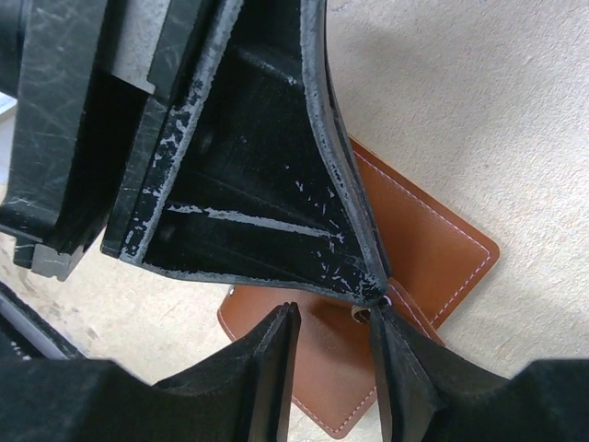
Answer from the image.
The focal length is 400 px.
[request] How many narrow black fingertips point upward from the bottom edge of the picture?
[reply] There are two narrow black fingertips pointing upward.
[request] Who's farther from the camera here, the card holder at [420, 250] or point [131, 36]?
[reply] The card holder at [420, 250]
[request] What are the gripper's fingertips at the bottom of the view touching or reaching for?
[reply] They are at a brown, stitched leather-like item lying on the pale surface.
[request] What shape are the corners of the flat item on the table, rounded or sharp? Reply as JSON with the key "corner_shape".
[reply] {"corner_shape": "rounded"}
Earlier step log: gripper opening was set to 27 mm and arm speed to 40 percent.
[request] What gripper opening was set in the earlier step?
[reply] The gripper opening was set to 27 mm.
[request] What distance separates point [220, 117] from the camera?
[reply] 4 inches
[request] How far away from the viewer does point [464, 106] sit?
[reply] 5 inches
